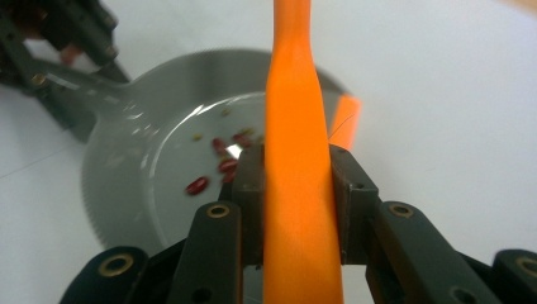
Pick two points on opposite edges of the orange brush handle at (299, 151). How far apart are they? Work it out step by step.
Real size ≈ 2.1 cm
Edges: (265, 151), (327, 151)
Apparent size = 327 − 265 = 62 px
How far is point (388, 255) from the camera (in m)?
0.062
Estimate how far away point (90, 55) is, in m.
0.178
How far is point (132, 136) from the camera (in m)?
0.192
